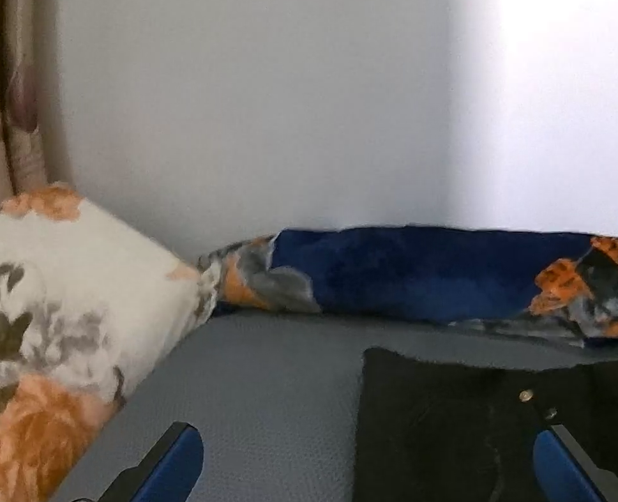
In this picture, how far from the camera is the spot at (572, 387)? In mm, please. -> 257 mm
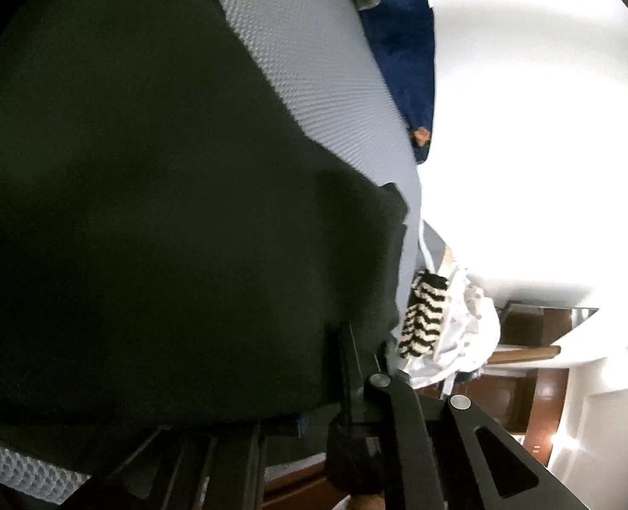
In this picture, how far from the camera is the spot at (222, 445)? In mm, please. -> 56 mm
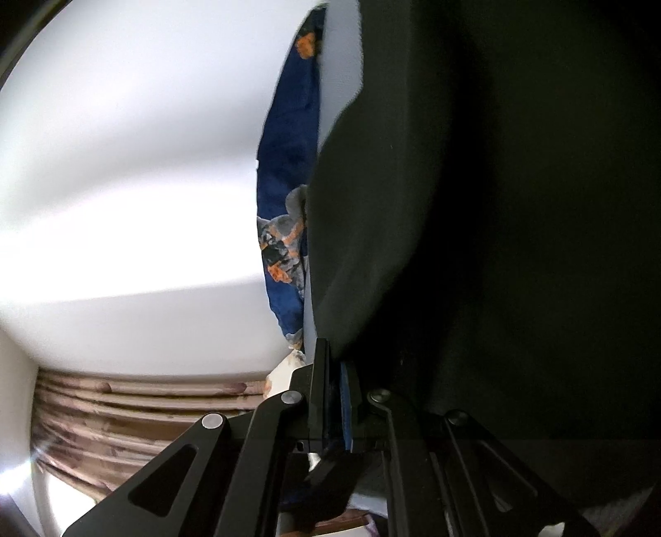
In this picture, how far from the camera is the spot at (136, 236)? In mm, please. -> 572 mm
